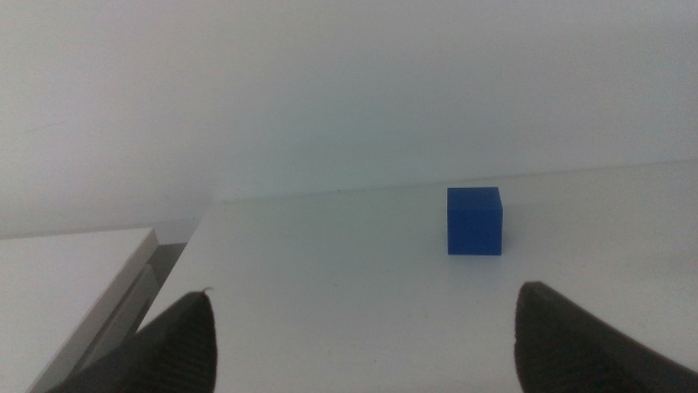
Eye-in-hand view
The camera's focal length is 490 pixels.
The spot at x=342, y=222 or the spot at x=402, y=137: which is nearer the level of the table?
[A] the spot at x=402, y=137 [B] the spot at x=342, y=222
[B] the spot at x=342, y=222
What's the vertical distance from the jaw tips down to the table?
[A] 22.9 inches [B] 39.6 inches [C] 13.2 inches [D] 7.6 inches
[D] 7.6 inches
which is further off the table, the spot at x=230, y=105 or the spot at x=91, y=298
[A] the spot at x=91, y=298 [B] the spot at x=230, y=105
[B] the spot at x=230, y=105
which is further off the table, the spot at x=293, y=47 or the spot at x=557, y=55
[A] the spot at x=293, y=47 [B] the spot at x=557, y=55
[A] the spot at x=293, y=47
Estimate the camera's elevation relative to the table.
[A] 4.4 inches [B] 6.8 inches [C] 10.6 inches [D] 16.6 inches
[C] 10.6 inches
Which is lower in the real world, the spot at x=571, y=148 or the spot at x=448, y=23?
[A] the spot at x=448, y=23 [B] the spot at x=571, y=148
[B] the spot at x=571, y=148
